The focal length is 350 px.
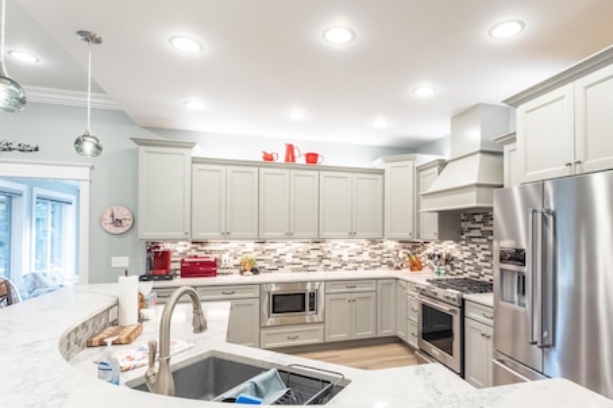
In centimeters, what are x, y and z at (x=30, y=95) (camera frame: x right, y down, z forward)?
(-274, -108, 404)

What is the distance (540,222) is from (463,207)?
4.21ft

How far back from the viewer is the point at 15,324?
5.12 ft

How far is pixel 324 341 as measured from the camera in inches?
158

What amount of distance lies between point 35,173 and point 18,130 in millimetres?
468

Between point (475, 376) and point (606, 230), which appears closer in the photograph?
point (606, 230)

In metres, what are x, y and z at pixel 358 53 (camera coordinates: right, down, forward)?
(0.38, -1.02, 2.40)

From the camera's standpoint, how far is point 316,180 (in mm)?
4492

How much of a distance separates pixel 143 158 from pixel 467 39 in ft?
11.3

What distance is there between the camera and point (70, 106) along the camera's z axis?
13.7ft

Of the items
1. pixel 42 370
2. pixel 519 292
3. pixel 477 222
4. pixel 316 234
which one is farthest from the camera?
pixel 316 234

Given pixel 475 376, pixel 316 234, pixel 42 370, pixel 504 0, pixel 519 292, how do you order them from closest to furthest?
pixel 42 370
pixel 504 0
pixel 519 292
pixel 475 376
pixel 316 234

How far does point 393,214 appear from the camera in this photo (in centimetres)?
450

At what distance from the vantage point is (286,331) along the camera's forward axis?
3.97 metres

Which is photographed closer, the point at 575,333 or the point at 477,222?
the point at 575,333

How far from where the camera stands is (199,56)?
262 cm

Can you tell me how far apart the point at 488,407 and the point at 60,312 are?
73.4 inches

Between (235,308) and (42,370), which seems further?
(235,308)

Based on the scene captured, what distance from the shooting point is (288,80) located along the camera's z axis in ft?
9.53

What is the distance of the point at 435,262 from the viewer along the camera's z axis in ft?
13.8

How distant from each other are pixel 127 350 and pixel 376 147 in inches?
162

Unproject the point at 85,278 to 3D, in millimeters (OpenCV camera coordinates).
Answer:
(-2334, 832, 4080)

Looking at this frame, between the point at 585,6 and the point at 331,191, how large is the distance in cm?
315
